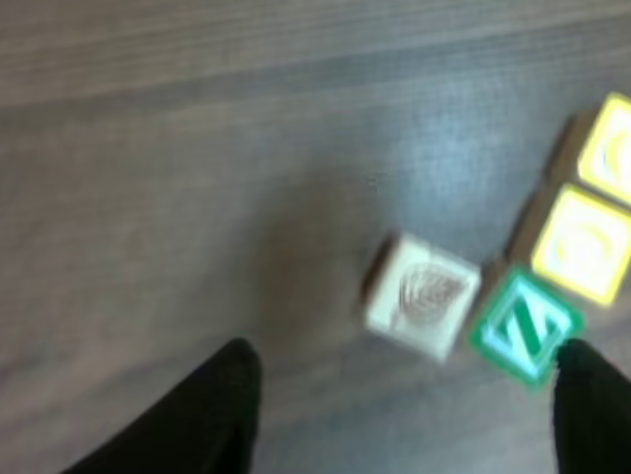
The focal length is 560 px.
Query: What distance along the pointing axis separates the jaws from the pale picture block at (426,284)?
A. 7.5 centimeters
B. 12.0 centimeters
Result: A
Query: Please report the left/right offset of the pale picture block at (426,284) from the gripper. In cm, please.
Result: 0.9 centimeters to the right
